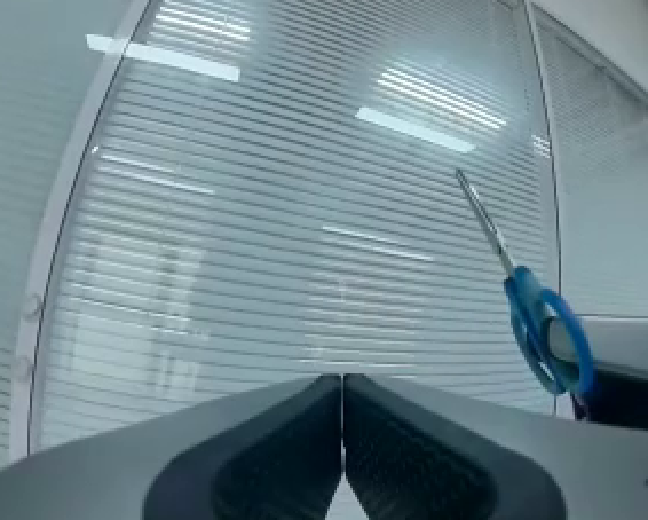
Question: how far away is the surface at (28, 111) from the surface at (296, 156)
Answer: ~49.3 cm

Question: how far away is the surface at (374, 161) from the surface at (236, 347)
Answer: ~43.9 cm

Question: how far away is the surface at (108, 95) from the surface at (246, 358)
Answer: ~51.7 cm

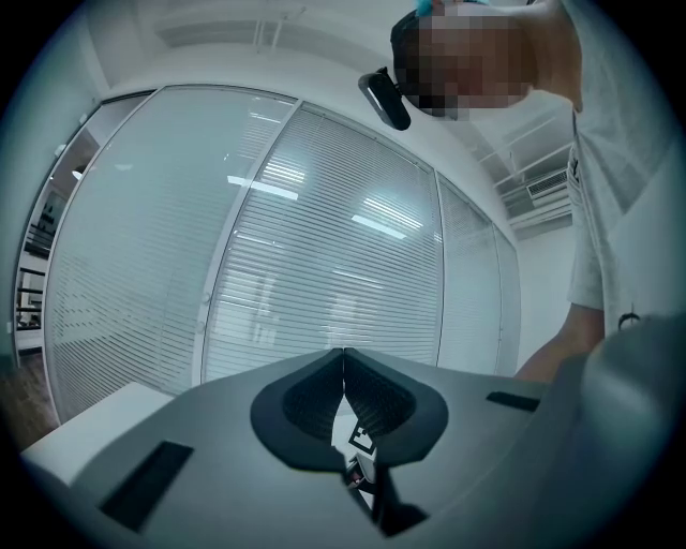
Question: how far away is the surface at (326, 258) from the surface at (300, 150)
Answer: ~56.8 cm

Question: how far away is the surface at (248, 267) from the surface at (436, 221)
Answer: ~110.1 cm

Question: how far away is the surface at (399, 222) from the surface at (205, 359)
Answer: ~104.6 cm

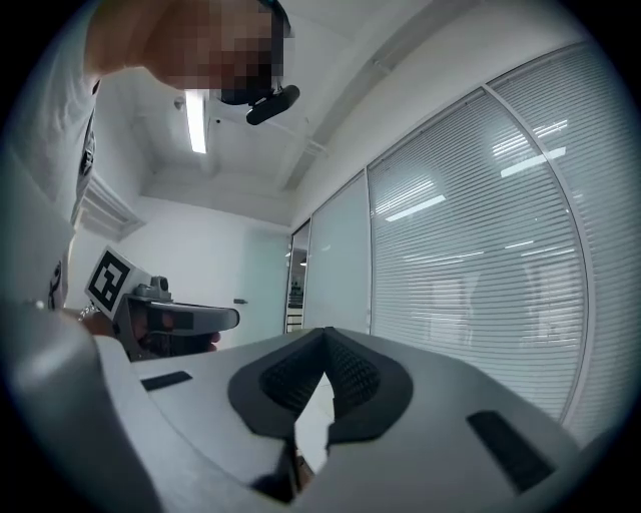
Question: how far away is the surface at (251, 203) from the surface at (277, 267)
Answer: ~134.8 cm

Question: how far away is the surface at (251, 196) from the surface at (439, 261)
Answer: ~311.3 cm

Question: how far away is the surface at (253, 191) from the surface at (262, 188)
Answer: ~20.5 cm

